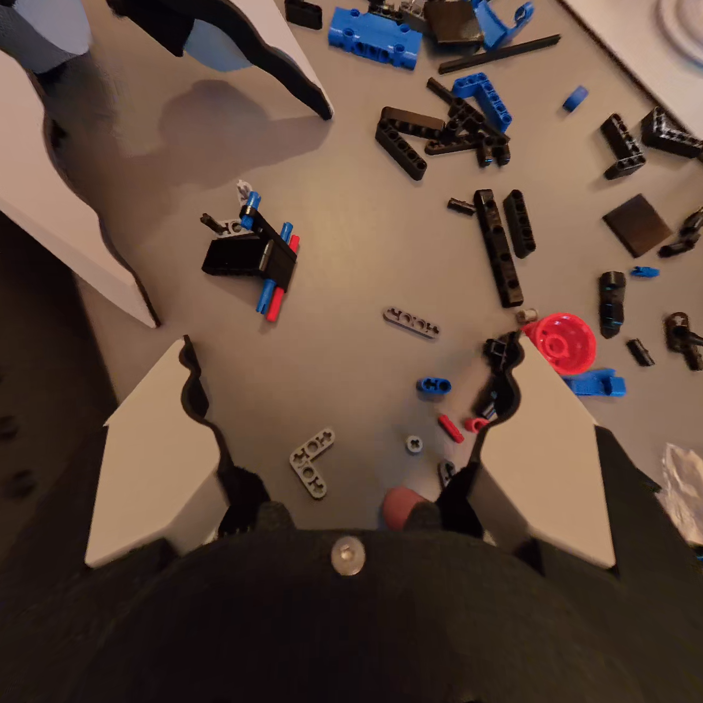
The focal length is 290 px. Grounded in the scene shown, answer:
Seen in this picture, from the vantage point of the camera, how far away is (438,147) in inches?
6.83

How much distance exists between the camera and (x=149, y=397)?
0.086 meters

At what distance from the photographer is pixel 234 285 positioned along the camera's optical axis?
0.150 metres

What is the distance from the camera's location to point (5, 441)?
0.358 feet

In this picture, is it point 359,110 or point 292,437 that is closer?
point 292,437

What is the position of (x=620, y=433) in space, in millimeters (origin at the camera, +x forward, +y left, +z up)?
(155, -142, -43)

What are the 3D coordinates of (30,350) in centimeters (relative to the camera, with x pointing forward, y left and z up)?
(11.8, 12.8, 0.1)

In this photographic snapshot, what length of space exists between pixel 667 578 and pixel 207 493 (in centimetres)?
8.7

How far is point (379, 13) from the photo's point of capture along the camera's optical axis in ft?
0.603

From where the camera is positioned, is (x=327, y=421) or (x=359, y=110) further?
(x=359, y=110)

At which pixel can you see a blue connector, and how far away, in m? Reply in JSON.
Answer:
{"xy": [433, 385], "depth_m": 0.145}

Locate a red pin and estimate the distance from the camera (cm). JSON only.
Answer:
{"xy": [450, 428], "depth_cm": 14.2}

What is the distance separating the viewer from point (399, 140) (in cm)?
16.7

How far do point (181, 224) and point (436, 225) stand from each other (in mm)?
137

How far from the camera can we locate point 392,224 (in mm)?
166

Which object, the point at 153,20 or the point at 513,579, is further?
the point at 153,20

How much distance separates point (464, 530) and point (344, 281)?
0.437 feet

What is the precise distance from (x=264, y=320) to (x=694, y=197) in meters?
0.282

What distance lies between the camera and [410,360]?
0.152 m
